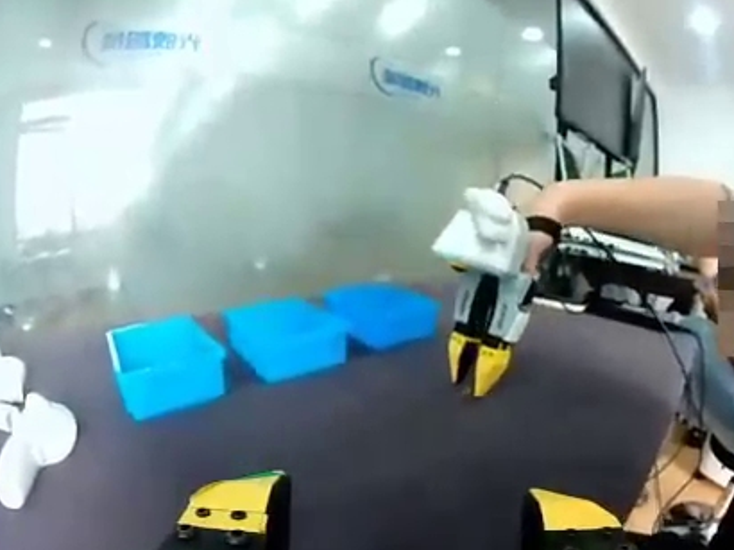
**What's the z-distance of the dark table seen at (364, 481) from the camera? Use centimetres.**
About 25 centimetres from the camera.

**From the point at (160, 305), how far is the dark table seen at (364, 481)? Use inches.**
Close to 22 inches.

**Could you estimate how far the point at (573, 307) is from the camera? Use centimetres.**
That's 70 centimetres.

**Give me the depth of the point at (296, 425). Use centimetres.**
The point at (296, 425) sits about 32 centimetres away.

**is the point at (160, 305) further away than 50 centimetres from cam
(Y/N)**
Y

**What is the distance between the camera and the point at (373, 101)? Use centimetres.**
84 centimetres from the camera.

